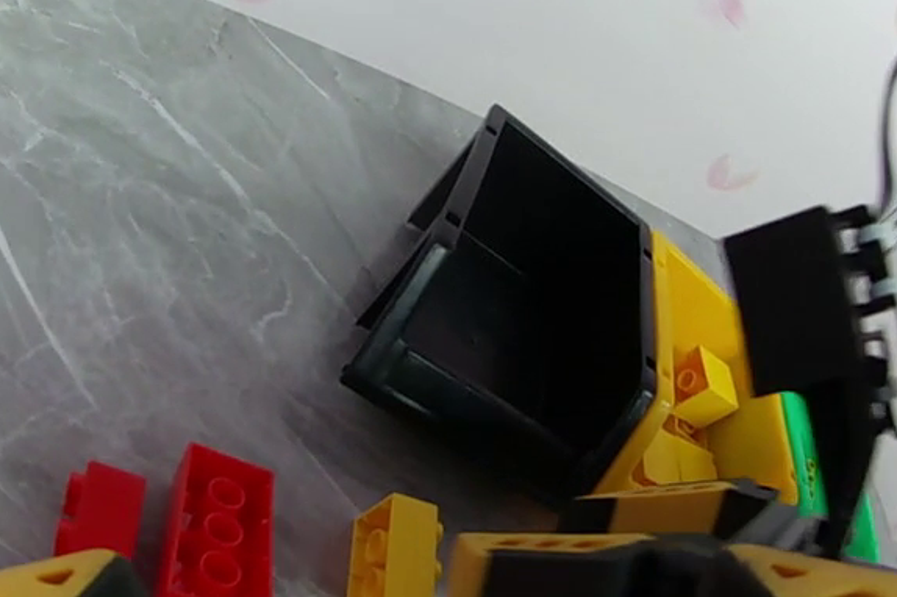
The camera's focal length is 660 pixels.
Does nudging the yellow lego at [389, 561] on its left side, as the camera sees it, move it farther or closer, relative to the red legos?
farther
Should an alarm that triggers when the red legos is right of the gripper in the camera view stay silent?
yes
